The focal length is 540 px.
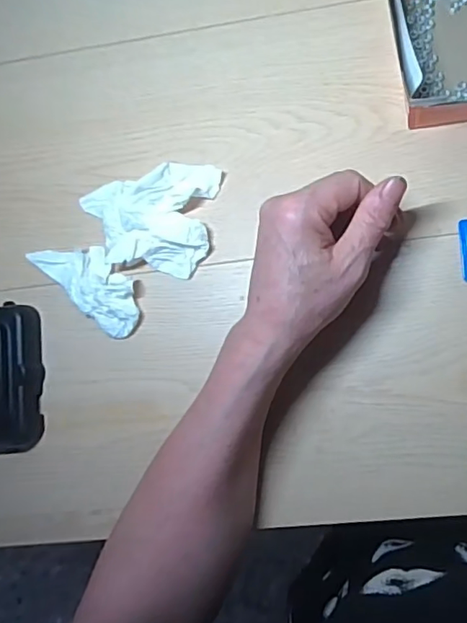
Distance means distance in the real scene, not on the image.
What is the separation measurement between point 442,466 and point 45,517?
30.2cm

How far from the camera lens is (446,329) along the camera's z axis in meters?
0.363

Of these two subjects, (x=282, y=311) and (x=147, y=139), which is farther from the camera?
(x=147, y=139)

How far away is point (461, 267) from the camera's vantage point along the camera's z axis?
35.8cm

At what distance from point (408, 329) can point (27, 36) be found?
16.11 inches

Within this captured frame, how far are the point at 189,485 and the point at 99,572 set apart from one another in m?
0.084

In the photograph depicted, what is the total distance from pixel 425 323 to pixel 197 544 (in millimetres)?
208

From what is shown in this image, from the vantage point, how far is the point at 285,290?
0.323 meters

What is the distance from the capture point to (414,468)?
364 mm

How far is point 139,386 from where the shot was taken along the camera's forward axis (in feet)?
1.428

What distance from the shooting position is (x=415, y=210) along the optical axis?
1.228 feet

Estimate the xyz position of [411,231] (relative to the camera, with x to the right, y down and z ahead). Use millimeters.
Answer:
(131, -59, 375)

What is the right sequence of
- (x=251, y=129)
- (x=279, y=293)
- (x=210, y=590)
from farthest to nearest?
(x=251, y=129) → (x=210, y=590) → (x=279, y=293)

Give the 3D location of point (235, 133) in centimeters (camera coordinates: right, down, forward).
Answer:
(0.5, -14.0, 42.6)

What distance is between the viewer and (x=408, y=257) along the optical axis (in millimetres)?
372

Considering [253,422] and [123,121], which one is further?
[123,121]

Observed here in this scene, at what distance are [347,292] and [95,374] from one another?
220 mm

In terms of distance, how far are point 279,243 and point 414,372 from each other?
0.457ft

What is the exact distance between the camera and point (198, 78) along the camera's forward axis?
443 mm

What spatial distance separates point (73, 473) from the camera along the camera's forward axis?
17.61 inches

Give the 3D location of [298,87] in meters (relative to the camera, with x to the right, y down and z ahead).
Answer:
(0.054, -0.177, 0.419)

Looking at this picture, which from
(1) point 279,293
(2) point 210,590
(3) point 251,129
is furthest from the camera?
(3) point 251,129
